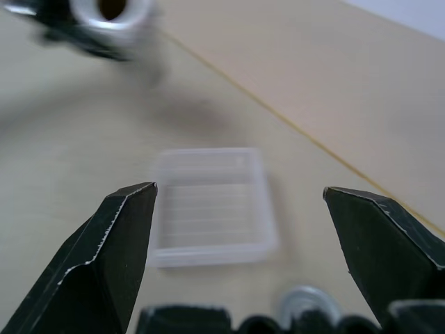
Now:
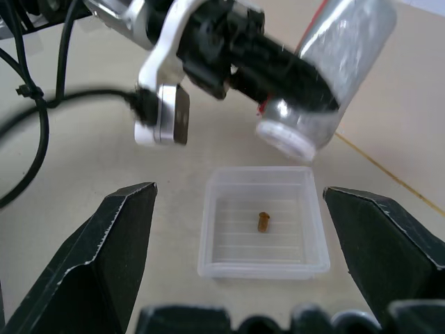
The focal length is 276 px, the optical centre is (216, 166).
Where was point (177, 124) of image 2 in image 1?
moved
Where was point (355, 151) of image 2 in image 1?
[299, 132]
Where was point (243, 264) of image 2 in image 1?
[191, 250]
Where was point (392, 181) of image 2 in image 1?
[333, 159]
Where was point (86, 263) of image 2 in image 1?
on the gripper
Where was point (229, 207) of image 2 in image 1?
[176, 194]
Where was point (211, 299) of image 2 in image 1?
[158, 291]
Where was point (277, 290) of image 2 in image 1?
[227, 274]
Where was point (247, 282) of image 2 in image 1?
[196, 269]
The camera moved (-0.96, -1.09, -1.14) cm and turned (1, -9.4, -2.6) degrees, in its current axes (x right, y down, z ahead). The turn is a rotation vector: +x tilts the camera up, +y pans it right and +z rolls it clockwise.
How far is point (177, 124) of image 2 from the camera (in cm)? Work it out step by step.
In image 1: it moved, so can't triangulate
Depth ~ 17.5 cm
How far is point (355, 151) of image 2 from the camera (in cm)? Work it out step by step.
In image 1: (299, 132)
Lens distortion: small
Corrected for the turn = (299, 132) rotated by (-1, 9.4, 2.6) degrees = (353, 140)
Shift in y = 140 - 151 = -11 px
Pixels from centre = 140 - 166 = -26 px
Depth = (focal length * move down - pixels from centre * move ahead) / shift = (276 * (-1.09) - (-26) * (-1.14)) / (-11) = (-300.84 - 29.64) / (-11) = -330.48 / (-11) = 30.0 cm
